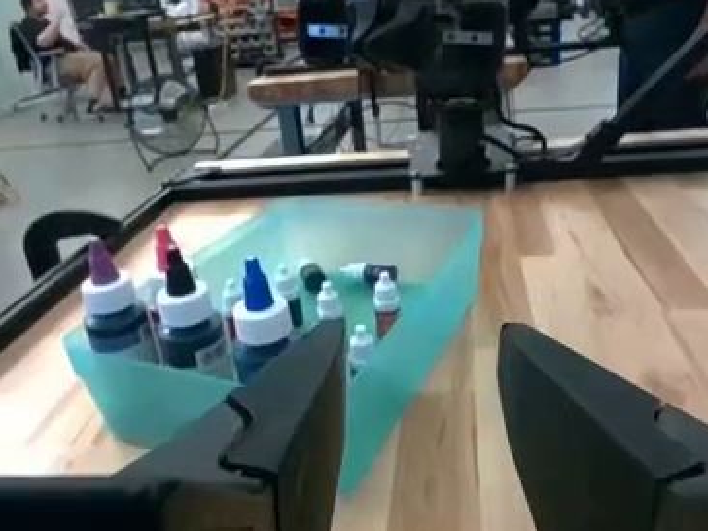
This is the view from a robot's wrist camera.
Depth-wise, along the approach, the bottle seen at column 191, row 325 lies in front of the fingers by 20 centimeters.
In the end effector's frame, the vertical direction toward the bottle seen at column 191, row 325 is down.
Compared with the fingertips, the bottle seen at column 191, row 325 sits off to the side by 11 centimeters to the left.
